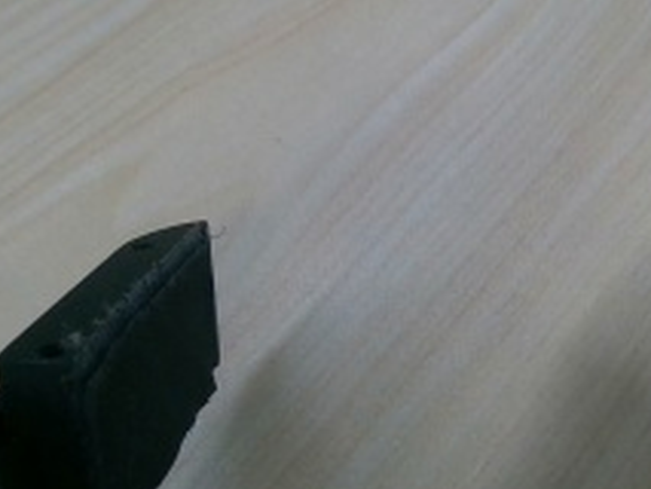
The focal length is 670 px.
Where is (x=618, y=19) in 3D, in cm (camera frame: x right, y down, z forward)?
(6.7, -5.2, 14.3)

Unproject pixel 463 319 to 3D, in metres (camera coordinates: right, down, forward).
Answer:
(0.025, 0.013, 0.118)

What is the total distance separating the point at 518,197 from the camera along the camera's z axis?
126 millimetres

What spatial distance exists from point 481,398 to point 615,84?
2.94 inches

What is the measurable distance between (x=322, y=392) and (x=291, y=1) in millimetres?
91

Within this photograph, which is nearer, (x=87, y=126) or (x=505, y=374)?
(x=505, y=374)

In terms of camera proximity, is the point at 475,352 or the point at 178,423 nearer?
the point at 178,423

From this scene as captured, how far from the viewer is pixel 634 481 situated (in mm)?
103

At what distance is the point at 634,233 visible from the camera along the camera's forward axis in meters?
0.120

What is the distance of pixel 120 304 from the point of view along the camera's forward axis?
7.7 cm

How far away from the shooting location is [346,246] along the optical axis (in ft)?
0.415

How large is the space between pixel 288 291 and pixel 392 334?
2.1 cm

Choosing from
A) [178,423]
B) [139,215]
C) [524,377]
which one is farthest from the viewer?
[139,215]

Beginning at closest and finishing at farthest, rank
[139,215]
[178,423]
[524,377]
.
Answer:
[178,423]
[524,377]
[139,215]

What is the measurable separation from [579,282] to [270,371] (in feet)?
0.189

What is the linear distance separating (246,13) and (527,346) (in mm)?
98

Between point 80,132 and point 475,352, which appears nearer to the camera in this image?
point 475,352

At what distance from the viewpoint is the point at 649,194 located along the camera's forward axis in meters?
0.123

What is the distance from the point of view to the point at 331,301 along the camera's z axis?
12.2 cm

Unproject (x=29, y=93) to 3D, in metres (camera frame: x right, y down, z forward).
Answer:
(-0.063, -0.033, 0.151)

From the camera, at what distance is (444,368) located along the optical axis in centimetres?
11.5

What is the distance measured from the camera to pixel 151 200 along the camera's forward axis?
0.136m

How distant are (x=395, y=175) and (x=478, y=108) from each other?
0.024m
